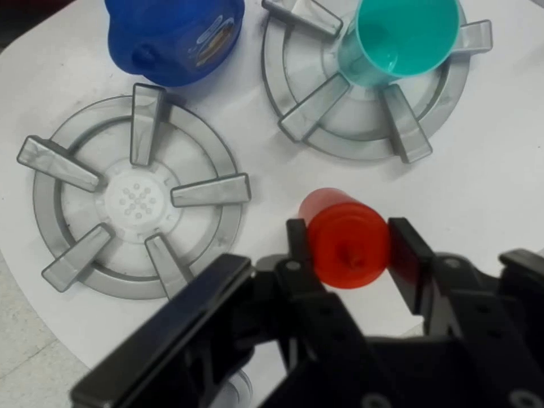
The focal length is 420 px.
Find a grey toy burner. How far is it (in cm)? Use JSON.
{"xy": [128, 196], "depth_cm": 26.4}
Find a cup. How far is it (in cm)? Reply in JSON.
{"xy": [398, 41], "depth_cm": 23.6}
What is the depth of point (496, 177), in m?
0.279
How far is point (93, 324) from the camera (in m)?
0.285
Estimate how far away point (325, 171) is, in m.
0.276
